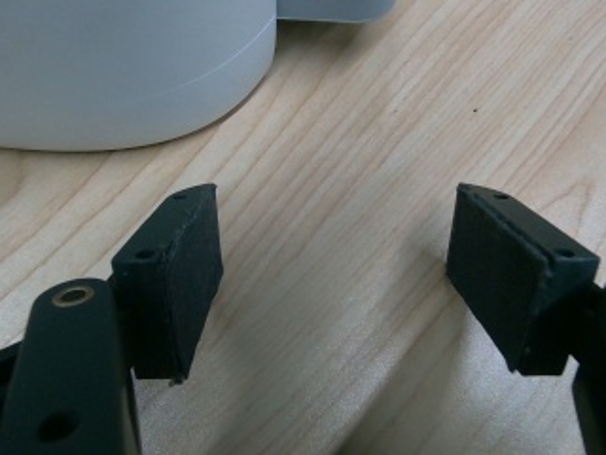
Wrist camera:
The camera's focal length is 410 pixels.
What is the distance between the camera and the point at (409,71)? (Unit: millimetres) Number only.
138

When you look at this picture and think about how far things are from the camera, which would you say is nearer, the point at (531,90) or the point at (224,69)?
point at (224,69)

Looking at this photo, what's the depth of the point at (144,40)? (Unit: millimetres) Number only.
93

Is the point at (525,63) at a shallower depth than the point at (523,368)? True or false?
False

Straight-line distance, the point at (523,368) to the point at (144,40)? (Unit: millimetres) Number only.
103

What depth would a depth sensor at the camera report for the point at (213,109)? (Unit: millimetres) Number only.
120

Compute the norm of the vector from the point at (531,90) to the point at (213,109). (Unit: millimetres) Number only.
104

